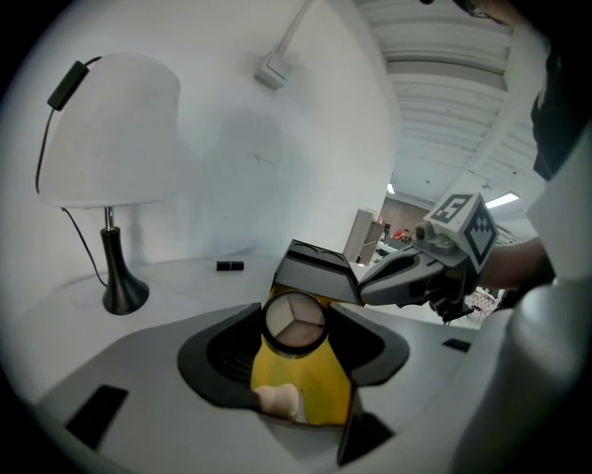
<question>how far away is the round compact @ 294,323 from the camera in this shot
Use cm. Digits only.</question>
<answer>10.7</answer>
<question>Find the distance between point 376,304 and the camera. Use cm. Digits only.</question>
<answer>14.7</answer>
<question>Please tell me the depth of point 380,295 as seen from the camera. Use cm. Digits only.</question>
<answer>14.4</answer>
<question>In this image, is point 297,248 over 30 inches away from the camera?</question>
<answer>No</answer>
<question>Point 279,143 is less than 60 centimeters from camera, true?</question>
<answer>Yes</answer>
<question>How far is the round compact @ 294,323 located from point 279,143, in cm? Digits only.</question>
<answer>48.5</answer>
